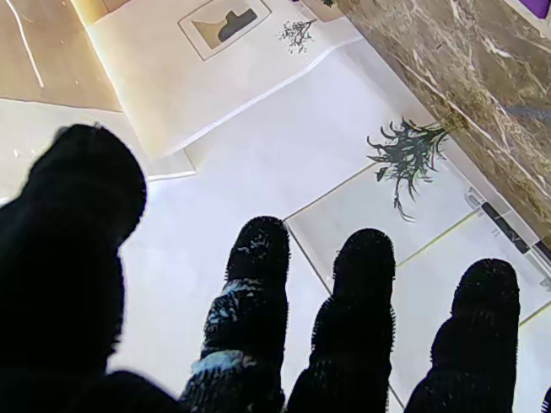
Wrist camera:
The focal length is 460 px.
Question: the depth at the surface at (475, 183)? Report lengths in centimeters.
Answer: 45.7

Question: Is the surface at (389, 66) nearer the camera than the surface at (191, 68) is?
Answer: yes

Question: camera to the surface at (422, 97) distance pls
Report lengths in centimeters.
Answer: 49.0

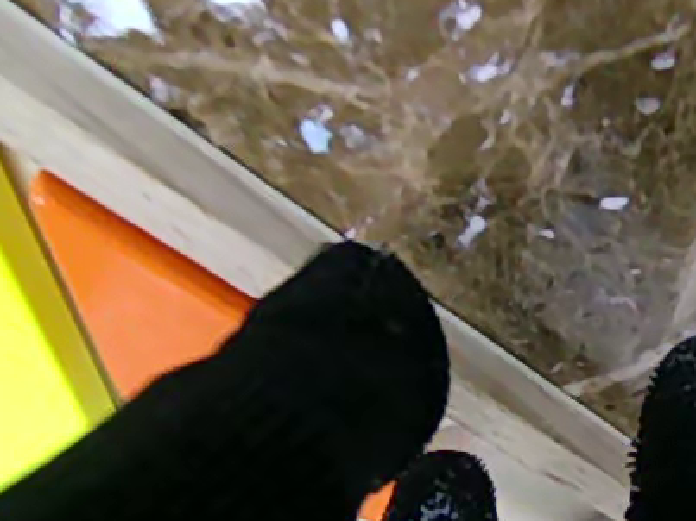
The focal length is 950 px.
Question: the depth at the surface at (242, 511)? Report lengths in centimeters.
Answer: 6.6

Question: camera to the wooden tray seen at (187, 192) distance pls
Report lengths in centimeters.
Answer: 13.8

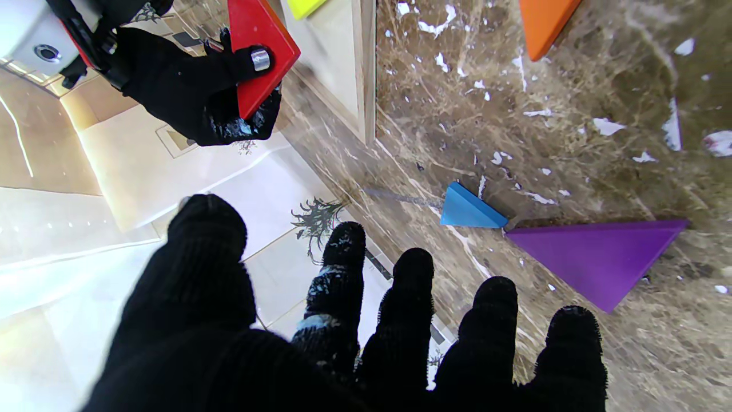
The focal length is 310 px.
Question: the depth at the surface at (368, 293)? Report lengths in centimeters.
Answer: 47.3

Question: camera to the surface at (656, 378) distance pls
Report lengths in centimeters.
Answer: 17.3

